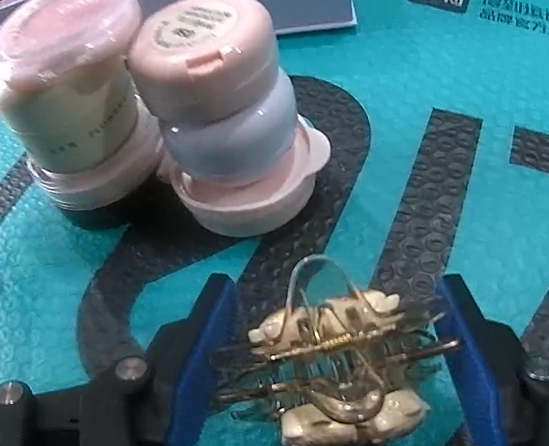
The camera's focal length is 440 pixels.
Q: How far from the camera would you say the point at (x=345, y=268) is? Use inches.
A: 6.1in.
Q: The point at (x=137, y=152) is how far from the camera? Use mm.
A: 166mm.
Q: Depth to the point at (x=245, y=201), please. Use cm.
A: 15.0cm.
